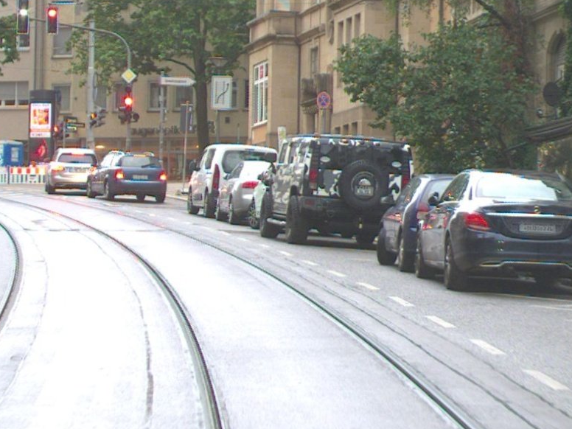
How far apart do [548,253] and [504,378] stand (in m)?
10.9

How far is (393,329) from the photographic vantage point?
75.0ft

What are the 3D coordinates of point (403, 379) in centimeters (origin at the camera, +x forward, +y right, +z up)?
(1796, 84, -116)

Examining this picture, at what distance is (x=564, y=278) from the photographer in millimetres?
29912

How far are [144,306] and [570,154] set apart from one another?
27556 millimetres

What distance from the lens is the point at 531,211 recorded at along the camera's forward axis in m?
29.0

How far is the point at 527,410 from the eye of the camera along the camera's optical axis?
51.7 feet

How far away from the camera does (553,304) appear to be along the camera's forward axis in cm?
2736

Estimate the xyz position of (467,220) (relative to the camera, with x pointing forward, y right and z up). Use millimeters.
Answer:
(29185, 2101, -64)

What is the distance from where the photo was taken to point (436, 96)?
50.5 metres

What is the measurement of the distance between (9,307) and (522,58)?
27036mm

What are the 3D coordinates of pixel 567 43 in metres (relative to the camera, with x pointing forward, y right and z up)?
(56.07, 6.27, 3.80)

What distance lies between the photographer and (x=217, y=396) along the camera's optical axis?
662 inches

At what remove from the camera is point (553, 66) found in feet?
175

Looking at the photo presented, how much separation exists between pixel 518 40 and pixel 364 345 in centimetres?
3107

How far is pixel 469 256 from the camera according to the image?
2994 cm
